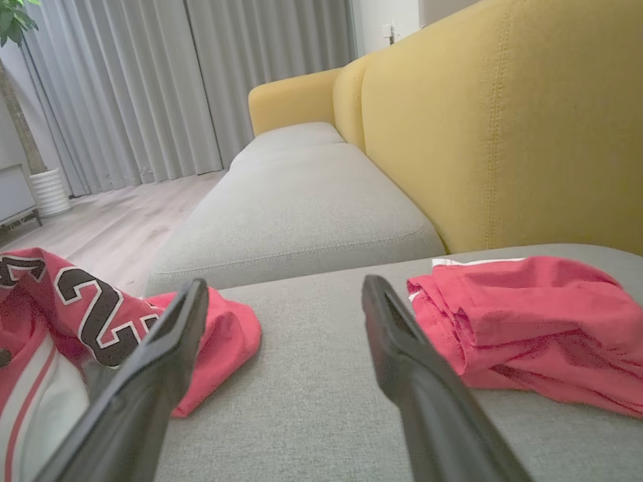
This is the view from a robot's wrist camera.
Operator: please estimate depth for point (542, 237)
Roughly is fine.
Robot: Approx. 23 in
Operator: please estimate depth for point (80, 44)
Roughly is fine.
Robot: Approx. 129 in
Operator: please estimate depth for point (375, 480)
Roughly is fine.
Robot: Approx. 8 in
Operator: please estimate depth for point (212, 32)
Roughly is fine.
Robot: Approx. 133 in
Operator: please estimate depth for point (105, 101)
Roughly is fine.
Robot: Approx. 137 in
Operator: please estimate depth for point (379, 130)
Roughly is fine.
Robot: Approx. 50 in
